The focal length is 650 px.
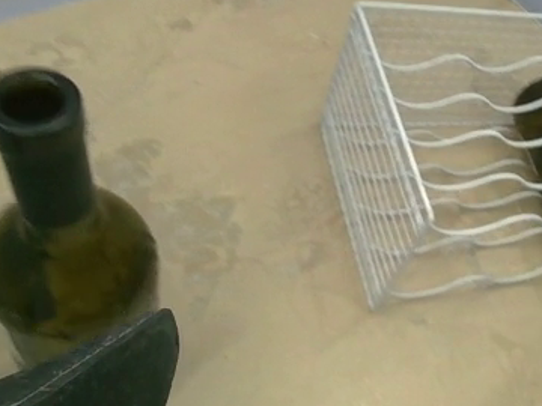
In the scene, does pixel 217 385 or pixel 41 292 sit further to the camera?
pixel 217 385

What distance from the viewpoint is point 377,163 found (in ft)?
1.709

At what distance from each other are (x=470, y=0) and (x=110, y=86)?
44.8 centimetres

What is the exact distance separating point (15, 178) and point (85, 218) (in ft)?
0.114

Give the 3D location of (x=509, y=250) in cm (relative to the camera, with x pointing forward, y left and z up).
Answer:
(58.1, -22.3, -4.5)

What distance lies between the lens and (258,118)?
626 mm

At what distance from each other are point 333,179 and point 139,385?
47.6 cm

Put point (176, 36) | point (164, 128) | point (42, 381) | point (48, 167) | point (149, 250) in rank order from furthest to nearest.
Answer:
point (176, 36) > point (164, 128) > point (149, 250) > point (48, 167) > point (42, 381)

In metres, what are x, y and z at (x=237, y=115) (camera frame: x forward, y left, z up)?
(0.626, 0.028, 0.082)

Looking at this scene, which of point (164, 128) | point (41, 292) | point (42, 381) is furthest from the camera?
point (164, 128)

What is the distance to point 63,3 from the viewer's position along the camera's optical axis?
671 millimetres

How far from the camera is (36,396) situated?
100mm

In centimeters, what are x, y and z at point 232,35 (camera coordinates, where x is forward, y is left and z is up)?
(68.3, 3.6, 17.0)

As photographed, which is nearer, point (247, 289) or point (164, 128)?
point (247, 289)

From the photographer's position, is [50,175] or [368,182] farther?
[368,182]

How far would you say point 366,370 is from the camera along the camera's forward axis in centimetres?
50.0

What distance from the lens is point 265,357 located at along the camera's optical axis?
497 mm

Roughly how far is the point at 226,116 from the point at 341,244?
164 millimetres

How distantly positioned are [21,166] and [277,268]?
32.3 centimetres

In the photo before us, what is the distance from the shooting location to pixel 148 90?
24.63 inches

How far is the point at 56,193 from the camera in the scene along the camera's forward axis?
252 millimetres

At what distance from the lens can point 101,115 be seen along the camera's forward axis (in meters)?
0.602

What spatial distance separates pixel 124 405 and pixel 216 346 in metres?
0.377
